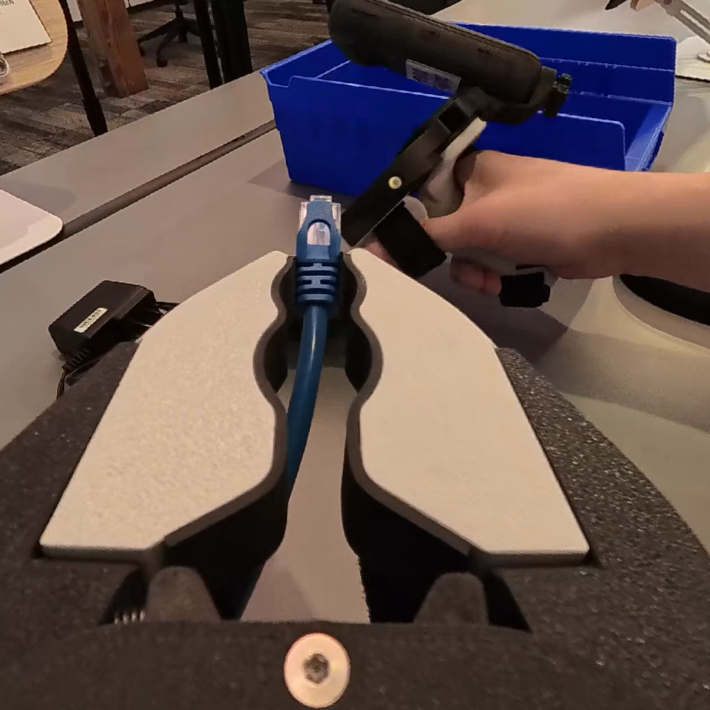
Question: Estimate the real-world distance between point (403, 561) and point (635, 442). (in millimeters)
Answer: It's about 244 millimeters.

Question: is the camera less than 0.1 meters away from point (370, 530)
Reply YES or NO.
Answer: YES

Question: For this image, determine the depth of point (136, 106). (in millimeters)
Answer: Roughly 2708 millimeters.

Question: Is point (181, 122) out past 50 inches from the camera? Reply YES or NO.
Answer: NO

